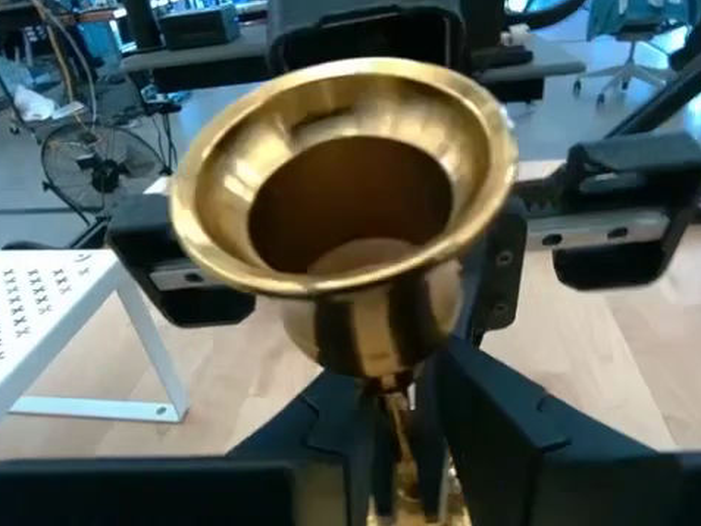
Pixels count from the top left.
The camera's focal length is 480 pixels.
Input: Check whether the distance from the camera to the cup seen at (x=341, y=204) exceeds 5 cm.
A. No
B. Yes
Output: B
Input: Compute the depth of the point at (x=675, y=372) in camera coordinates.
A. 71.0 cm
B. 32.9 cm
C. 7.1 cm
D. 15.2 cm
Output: B
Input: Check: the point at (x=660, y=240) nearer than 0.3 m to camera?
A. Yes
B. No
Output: A
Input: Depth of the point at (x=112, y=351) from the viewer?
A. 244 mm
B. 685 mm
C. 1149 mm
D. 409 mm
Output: D
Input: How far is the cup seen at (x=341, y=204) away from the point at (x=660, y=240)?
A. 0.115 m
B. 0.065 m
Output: A
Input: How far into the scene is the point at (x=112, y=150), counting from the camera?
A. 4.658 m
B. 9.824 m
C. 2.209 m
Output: C
